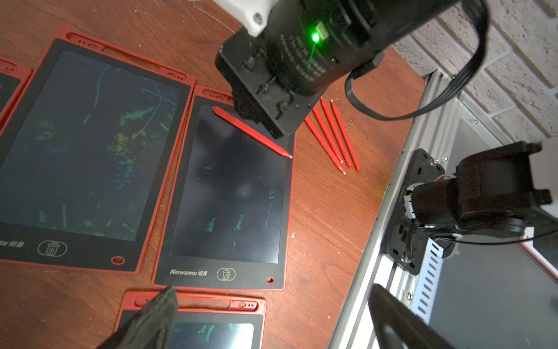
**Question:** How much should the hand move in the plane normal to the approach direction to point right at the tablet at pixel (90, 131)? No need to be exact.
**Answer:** To line the gripper up with the tablet at pixel (90, 131) in its own frame, it should move 192 millimetres to the left and 38 millimetres up.

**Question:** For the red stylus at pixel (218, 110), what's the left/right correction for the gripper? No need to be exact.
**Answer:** The left/right gap between the gripper fingers and the red stylus at pixel (218, 110) measures 73 millimetres to the left.

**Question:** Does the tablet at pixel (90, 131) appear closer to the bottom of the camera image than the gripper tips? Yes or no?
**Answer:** No.

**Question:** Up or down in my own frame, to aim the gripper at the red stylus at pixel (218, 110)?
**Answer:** In the gripper's own frame, pointing straight at the red stylus at pixel (218, 110) requires the gripper to move up.

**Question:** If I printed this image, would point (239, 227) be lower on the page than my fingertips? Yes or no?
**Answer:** No.

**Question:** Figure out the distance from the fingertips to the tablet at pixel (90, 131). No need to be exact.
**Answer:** The separation between the fingertips and the tablet at pixel (90, 131) measures 241 millimetres.

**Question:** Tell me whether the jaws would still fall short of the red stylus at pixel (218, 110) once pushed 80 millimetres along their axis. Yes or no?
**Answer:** Yes

